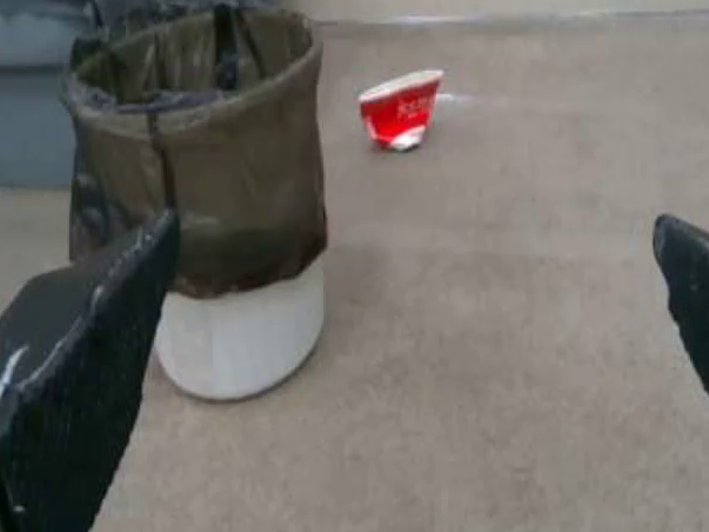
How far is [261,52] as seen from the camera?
0.637 metres

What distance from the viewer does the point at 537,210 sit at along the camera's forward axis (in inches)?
31.19

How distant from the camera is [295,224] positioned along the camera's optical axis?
0.534m

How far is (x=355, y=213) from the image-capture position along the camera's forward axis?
2.694 feet

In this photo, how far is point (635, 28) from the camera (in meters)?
1.287

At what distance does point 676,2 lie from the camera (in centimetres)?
133.2

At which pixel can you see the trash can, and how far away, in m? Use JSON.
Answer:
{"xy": [200, 190], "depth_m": 0.473}

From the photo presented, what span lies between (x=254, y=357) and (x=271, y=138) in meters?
0.166

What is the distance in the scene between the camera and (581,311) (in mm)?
636

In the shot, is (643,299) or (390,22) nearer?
(643,299)

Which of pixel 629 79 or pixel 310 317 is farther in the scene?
pixel 629 79

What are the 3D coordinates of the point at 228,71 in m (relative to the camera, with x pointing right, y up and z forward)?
(-0.145, 0.167, 0.653)

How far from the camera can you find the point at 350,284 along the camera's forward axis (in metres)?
0.707

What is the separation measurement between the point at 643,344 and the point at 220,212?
433mm

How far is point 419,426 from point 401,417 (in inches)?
0.73

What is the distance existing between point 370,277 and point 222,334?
0.225 m

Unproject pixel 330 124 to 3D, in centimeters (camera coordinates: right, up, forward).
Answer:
(-4.4, 19.5, 105.3)
